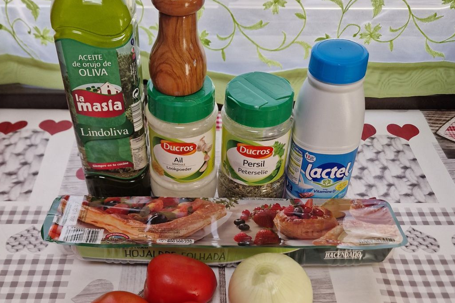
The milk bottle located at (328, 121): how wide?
approx. 6.3 cm
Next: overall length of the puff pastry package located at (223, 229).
approx. 33.2 cm
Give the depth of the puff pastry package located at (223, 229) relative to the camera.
approx. 65.0 cm
